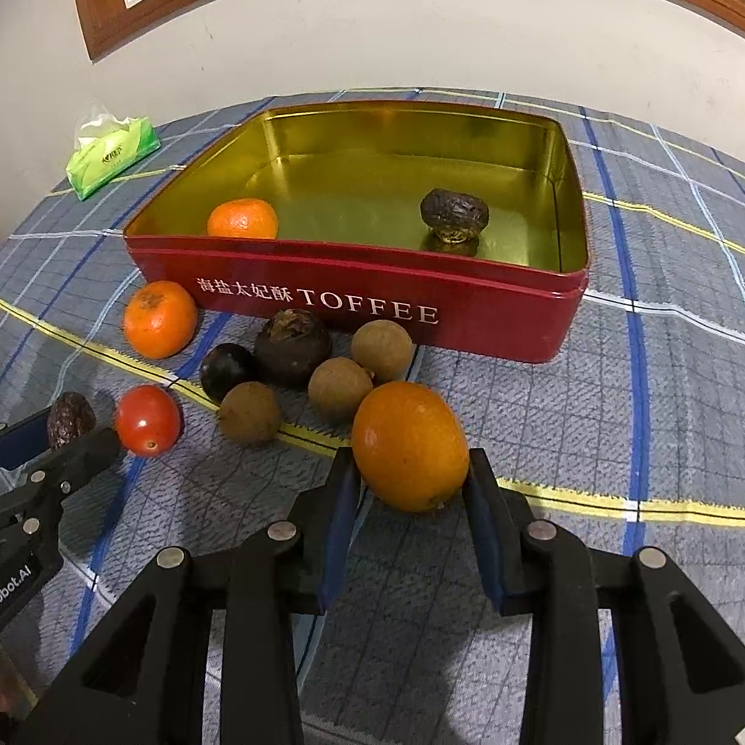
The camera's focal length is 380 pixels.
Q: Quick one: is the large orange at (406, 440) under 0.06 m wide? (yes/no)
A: Yes.
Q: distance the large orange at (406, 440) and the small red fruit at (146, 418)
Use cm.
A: Approximately 11.0 cm.
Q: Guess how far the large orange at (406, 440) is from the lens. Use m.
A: Approximately 0.100 m.
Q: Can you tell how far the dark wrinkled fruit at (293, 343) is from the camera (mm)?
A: Approximately 147 mm.
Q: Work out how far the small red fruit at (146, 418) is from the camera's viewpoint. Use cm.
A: Approximately 12.7 cm.
